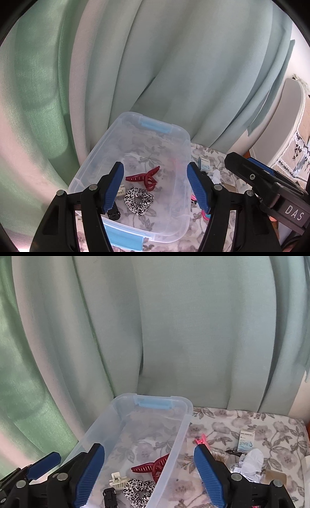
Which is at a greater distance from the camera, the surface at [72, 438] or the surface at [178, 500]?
surface at [72, 438]

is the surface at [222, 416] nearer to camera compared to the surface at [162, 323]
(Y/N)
N

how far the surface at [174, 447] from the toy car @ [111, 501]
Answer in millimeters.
227

